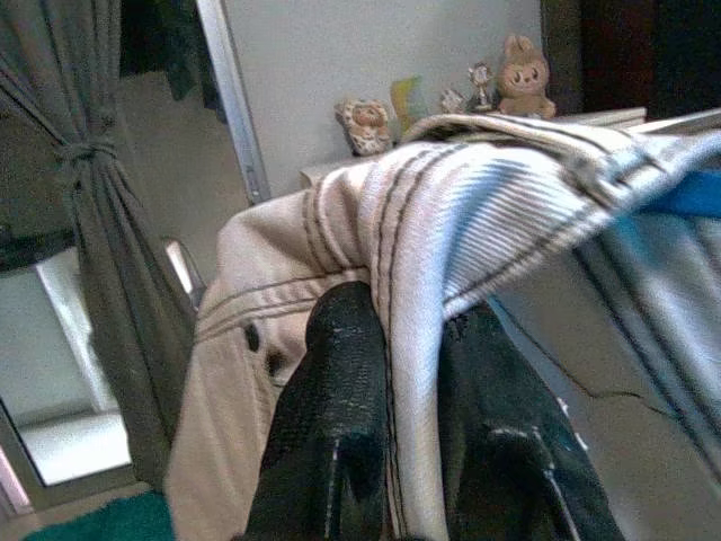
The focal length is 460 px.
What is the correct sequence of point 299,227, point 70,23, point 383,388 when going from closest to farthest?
1. point 383,388
2. point 299,227
3. point 70,23

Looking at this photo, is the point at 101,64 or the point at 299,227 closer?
the point at 299,227

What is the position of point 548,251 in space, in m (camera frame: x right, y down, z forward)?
(0.029, -0.003, 0.073)

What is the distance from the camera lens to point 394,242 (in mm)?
75

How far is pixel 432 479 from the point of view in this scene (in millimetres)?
69

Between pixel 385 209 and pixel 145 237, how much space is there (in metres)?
1.034

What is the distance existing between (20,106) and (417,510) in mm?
1105

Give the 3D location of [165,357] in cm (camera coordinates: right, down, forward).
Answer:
(-45.5, 19.8, 104.1)

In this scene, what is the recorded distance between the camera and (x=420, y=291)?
0.234ft

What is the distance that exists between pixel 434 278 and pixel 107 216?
106.3cm

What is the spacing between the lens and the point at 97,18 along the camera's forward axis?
34.69 inches

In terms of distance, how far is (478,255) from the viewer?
0.076 m

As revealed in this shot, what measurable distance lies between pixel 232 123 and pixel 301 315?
105.9 cm

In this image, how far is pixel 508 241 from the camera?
0.243ft

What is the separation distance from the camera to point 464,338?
0.236ft

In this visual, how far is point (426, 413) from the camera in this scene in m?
0.070

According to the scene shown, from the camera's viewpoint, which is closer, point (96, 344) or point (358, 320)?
point (358, 320)

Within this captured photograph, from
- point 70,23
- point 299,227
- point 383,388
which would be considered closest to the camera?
point 383,388

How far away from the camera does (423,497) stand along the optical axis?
0.070m

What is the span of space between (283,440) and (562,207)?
0.178 ft

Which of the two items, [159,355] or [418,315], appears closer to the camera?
[418,315]

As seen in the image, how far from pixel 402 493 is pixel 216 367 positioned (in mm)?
69

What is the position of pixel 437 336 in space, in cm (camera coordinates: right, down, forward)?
(1.1, 1.0, 7.2)
